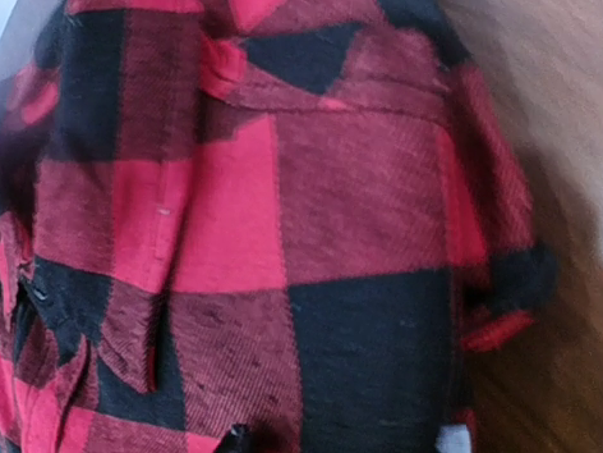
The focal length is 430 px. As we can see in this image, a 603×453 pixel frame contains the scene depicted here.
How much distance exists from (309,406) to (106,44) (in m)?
0.108

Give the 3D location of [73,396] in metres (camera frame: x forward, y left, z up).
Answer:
(0.130, 0.080, -0.059)

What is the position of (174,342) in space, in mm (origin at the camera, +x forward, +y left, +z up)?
(105, 32, -29)

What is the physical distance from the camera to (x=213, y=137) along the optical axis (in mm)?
111

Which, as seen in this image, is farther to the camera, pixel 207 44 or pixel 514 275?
pixel 207 44

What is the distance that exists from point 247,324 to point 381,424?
0.036 m

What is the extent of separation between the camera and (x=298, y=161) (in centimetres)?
9.4

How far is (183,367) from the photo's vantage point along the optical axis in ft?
0.333

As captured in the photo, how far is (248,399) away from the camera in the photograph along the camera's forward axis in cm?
8.8

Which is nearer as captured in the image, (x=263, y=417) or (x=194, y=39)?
(x=263, y=417)

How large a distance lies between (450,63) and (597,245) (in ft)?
0.174

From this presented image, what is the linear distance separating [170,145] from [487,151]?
0.261ft

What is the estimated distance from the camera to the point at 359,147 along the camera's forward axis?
86 mm

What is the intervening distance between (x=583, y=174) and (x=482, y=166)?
0.079ft

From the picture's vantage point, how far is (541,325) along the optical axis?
0.083 metres

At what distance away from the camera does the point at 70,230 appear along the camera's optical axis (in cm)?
11.3

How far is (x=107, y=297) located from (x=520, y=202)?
108 millimetres

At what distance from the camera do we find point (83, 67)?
10.7cm

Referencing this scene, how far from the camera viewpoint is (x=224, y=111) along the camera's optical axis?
0.367ft

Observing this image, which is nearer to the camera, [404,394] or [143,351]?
[404,394]

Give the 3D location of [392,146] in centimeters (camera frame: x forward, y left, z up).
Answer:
(8.2, -1.8, 1.6)
